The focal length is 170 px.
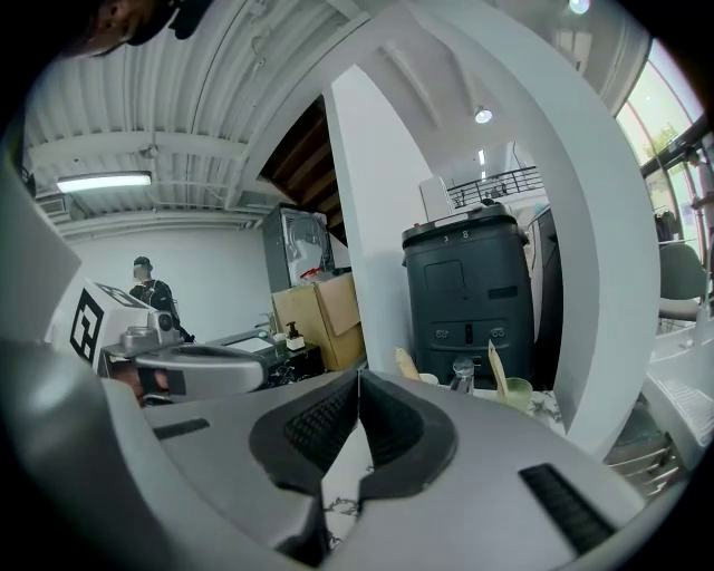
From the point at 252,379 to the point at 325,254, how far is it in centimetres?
167.9

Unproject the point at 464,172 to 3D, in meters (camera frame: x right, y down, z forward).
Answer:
(3.139, -3.450, 4.000)

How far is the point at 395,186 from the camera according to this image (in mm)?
1188

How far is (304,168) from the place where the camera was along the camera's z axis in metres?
1.705

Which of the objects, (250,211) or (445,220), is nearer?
(445,220)

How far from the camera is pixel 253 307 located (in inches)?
110.64

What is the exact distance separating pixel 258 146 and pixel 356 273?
1.701m

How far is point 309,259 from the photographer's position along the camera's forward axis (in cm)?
156.1

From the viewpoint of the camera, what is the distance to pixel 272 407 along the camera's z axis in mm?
54

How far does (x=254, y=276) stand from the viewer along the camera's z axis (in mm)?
2881

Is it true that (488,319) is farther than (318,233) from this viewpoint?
No

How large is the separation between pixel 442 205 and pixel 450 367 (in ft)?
5.396

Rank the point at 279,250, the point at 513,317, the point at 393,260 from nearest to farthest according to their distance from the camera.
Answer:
1. the point at 513,317
2. the point at 393,260
3. the point at 279,250

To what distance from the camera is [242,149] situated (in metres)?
1.268

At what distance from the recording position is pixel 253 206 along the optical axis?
2.229 m

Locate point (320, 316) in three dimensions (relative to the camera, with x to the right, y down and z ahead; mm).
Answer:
(-179, 133, 757)

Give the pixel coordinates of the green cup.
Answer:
(514, 393)

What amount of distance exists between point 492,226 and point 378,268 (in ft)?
1.814
